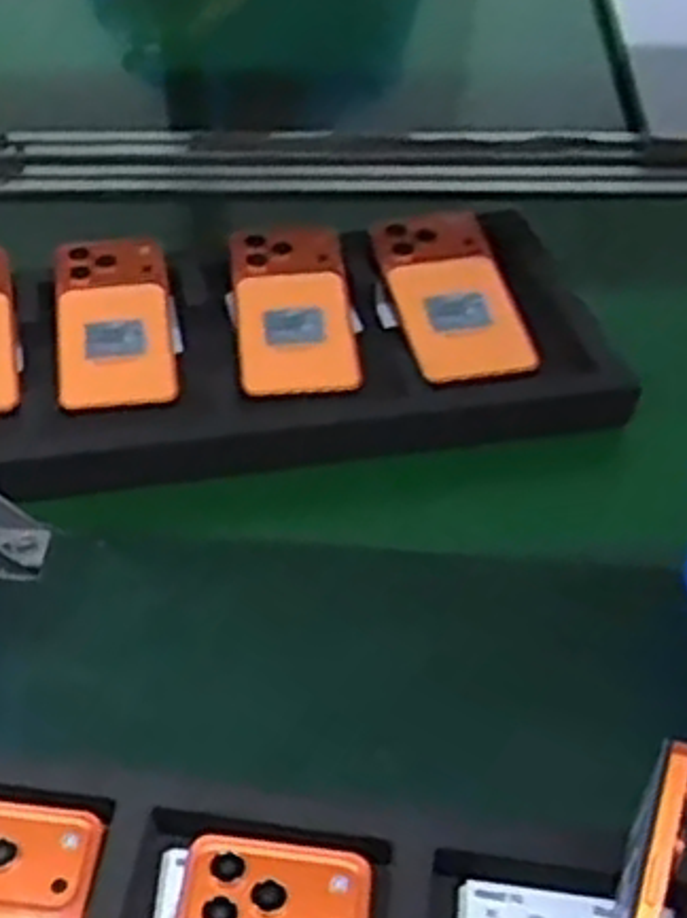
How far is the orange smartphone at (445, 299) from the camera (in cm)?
81.1
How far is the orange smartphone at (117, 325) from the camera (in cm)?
82.2
